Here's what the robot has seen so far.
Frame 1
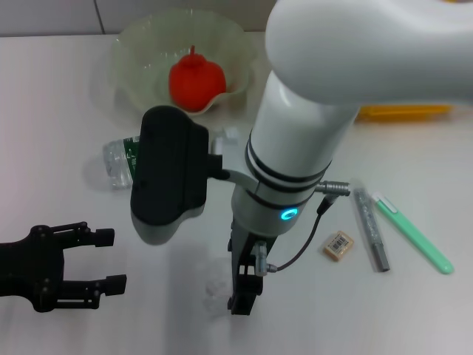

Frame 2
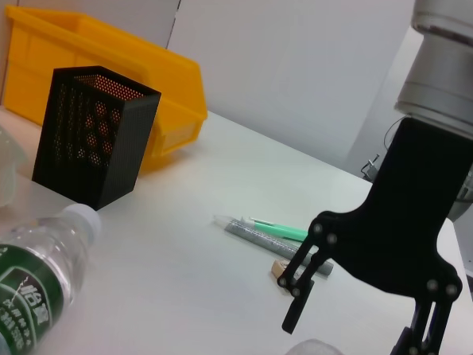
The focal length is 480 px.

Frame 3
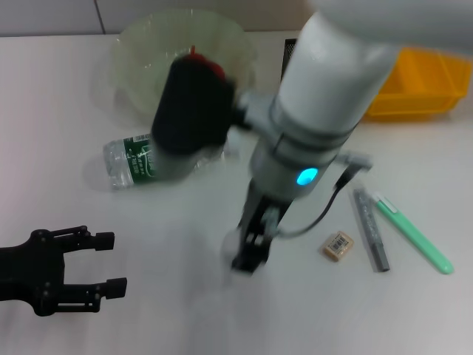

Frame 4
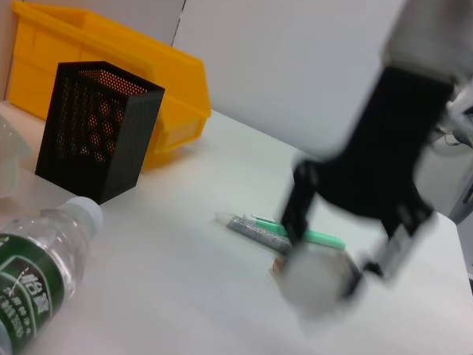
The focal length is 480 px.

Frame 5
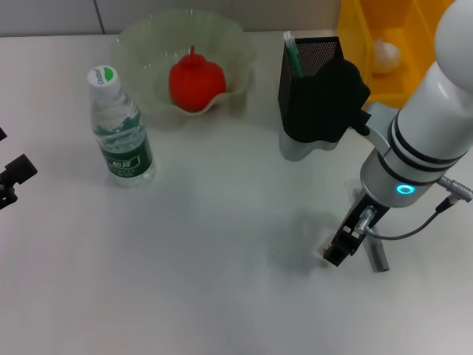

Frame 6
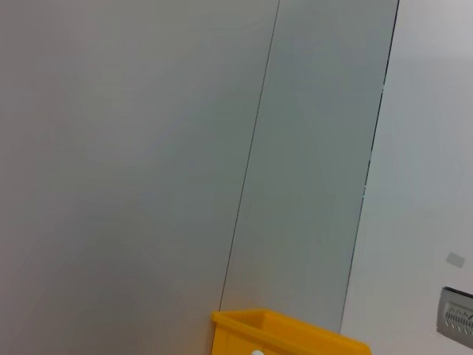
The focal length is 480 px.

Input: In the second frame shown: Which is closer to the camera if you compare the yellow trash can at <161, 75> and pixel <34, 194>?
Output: Pixel <34, 194>.
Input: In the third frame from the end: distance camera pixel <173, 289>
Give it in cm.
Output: 37 centimetres.
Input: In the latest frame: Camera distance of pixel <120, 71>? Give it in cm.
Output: 53 centimetres.
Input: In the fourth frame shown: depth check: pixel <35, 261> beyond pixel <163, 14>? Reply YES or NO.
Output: NO.
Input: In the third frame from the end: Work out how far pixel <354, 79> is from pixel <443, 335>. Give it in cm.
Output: 52 centimetres.
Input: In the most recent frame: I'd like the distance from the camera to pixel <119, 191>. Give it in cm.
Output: 55 centimetres.
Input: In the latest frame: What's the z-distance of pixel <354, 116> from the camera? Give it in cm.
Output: 97 centimetres.
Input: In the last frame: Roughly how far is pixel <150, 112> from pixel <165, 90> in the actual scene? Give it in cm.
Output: 3 centimetres.
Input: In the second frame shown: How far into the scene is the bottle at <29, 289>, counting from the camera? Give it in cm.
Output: 24 centimetres.
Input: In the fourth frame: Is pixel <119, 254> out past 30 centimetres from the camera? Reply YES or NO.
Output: YES.
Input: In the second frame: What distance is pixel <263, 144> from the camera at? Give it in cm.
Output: 84 centimetres.
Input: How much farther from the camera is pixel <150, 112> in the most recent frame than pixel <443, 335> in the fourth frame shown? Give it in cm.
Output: 11 centimetres.
